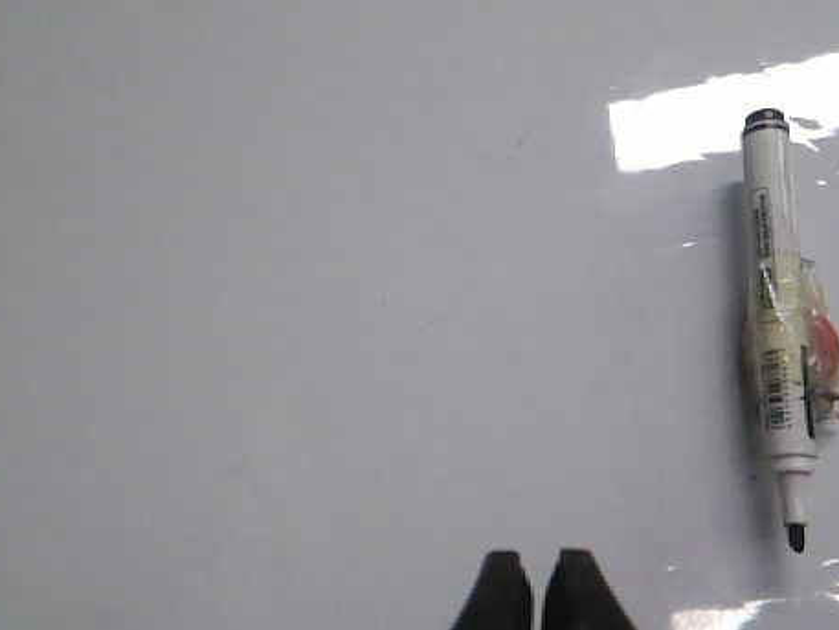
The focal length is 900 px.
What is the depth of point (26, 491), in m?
0.287
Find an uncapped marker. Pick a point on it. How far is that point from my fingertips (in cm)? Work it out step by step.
Where the fingertips would meet: at (533, 615), depth ≈ 11.6 cm
Uncapped marker: at (786, 333), depth ≈ 26.3 cm
Forward = object depth - fingertip depth = 26.3 - 11.6 = 14.7 cm
Right of the fingertips ≈ 7.3 cm
Down from the fingertips ≈ -4.0 cm
Total distance = √(forward² + right² + down²) = √(14.7² + 7.3² + (-4.0)²) = 16.9 cm
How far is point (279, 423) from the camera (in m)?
0.290
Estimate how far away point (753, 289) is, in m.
0.274
